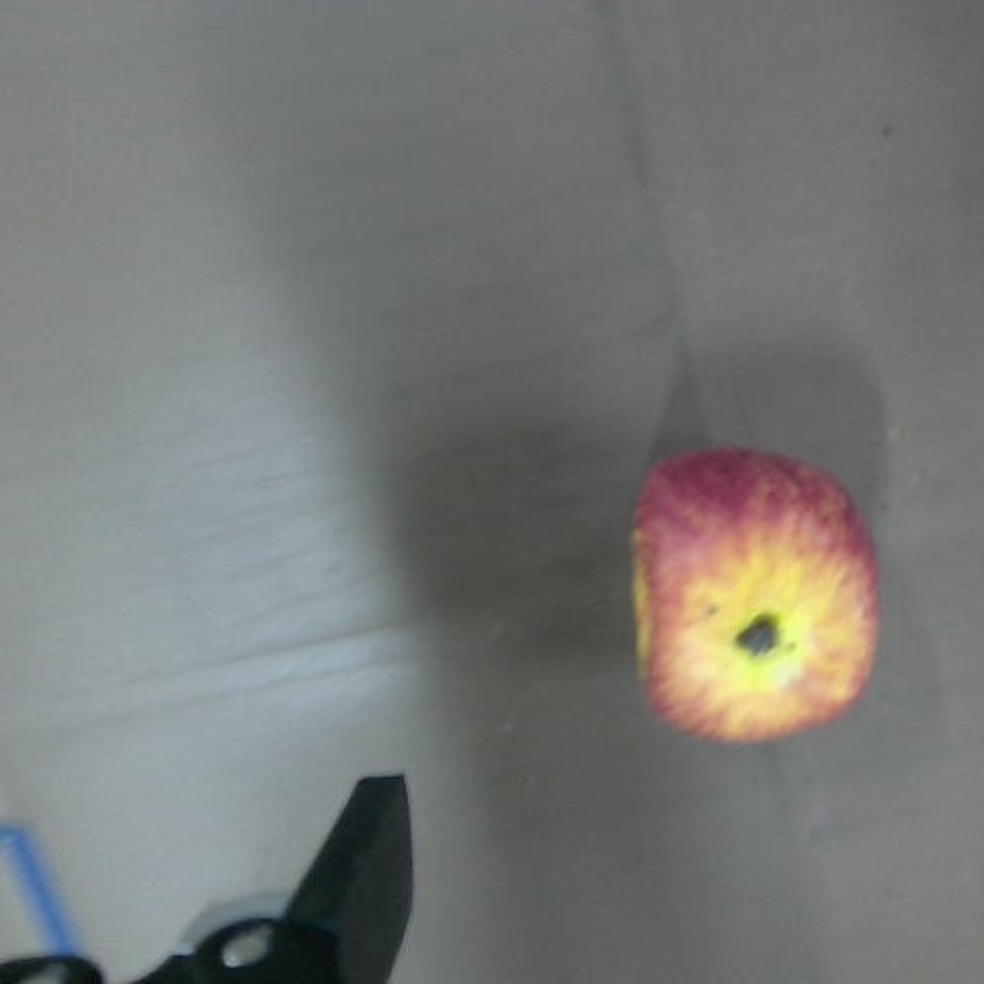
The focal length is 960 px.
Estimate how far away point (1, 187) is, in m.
0.239
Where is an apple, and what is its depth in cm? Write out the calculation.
Location: (753, 552)
Endpoints: (755, 452), (755, 741)
Span in the image = 741 - 452 = 289 px
Physical span ~ 6.5 cm
Depth = focal length * physical span / span in the image = 960 * 6.5 / 289 = 21.6 cm
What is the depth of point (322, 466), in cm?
25.9
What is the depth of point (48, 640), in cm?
27.2
